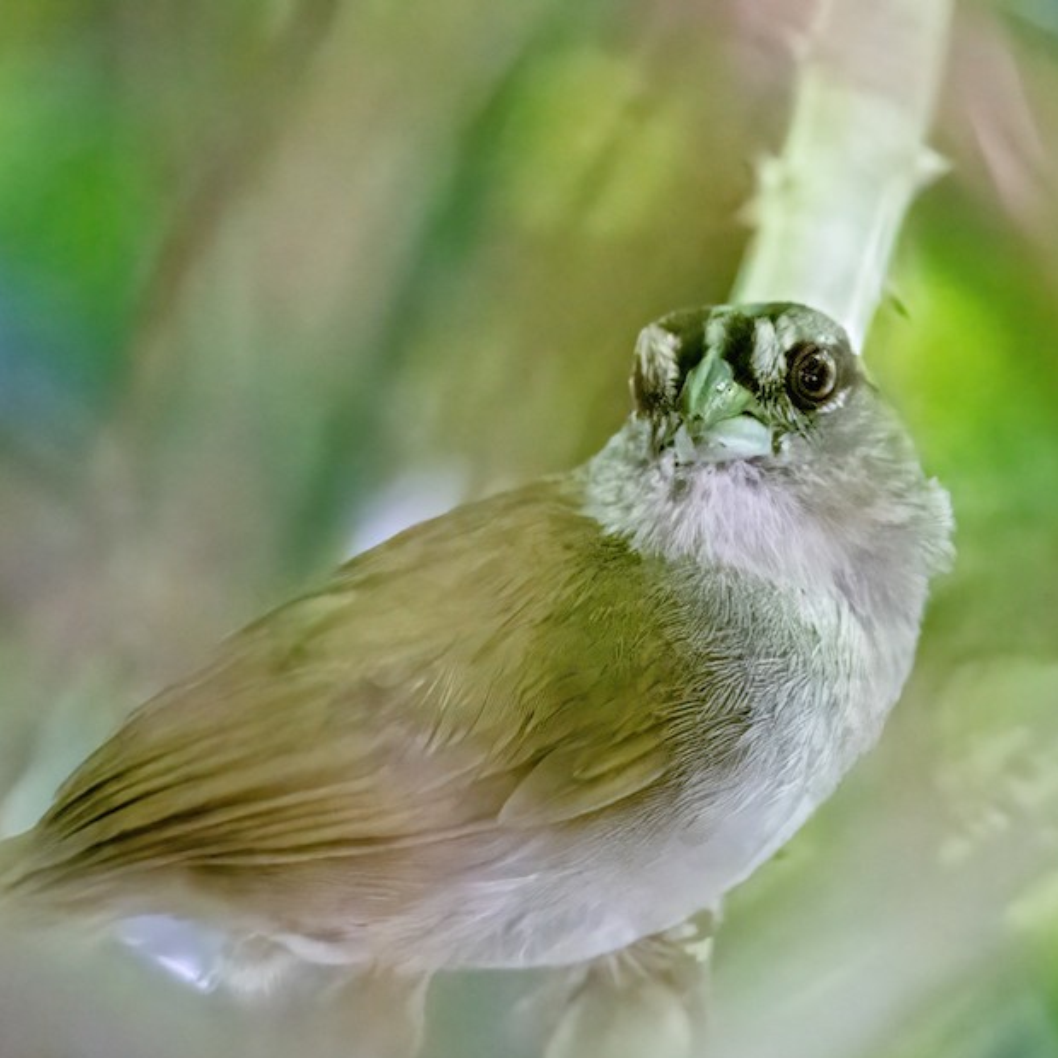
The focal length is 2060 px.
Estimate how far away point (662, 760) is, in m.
0.206
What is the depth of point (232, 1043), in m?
0.204
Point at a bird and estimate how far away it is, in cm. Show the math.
Location: (541, 688)
Opposite edges: (50, 910), (927, 475)
Size in pixels = sqrt((927 - 50)^2 + (910 - 475)^2) = 979 px
Physical size: about 10.0 cm
Distance from the camera = focal length * physical size / size in pixels = 2060 * 10.0 / 979 = 21.0 cm
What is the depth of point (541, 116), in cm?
22.9
